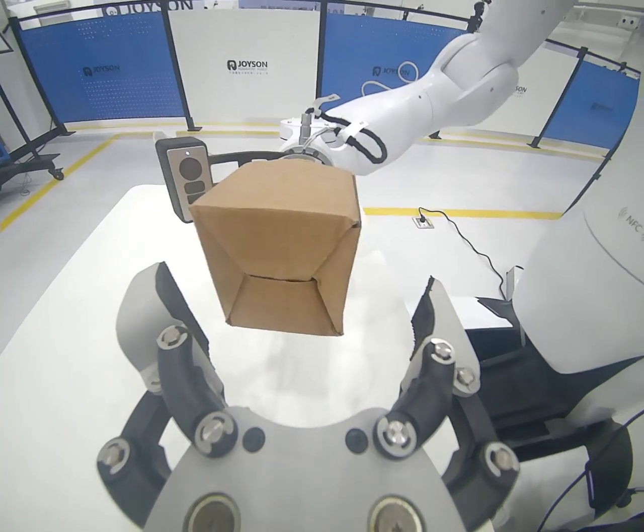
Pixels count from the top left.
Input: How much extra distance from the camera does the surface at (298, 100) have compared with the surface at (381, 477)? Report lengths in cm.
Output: 251.1
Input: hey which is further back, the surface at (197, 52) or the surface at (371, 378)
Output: surface at (197, 52)
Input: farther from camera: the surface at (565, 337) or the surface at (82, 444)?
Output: surface at (565, 337)
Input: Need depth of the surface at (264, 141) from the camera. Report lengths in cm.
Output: 252.3
